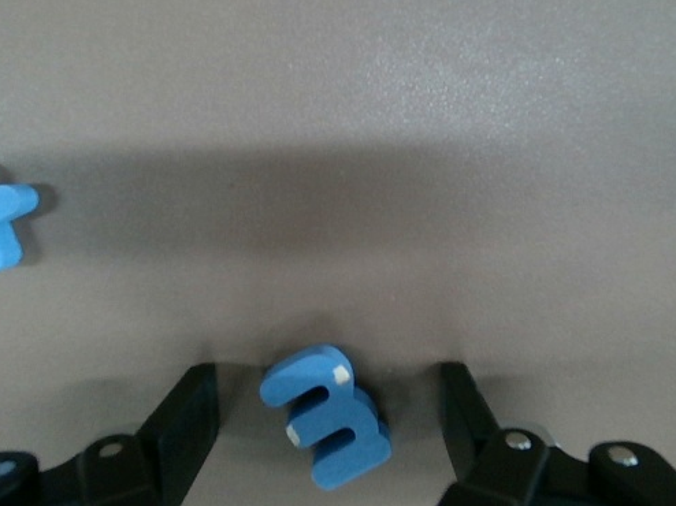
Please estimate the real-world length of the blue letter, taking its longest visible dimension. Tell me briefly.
Best guess, 3.8 centimeters.
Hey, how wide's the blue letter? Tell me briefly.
The blue letter: about 2.4 centimeters.
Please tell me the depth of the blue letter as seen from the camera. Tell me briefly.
About 14.3 centimeters from the camera.
